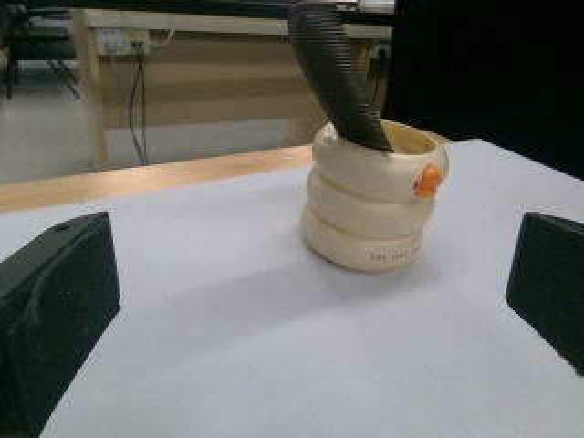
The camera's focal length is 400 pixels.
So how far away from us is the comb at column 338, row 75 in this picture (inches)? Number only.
9.5
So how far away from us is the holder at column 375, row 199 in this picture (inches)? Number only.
11.2
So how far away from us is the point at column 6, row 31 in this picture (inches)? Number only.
116.8
